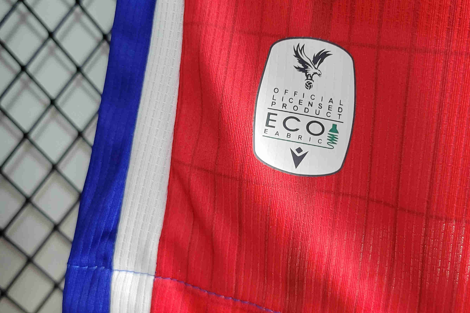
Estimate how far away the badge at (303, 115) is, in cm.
25.0
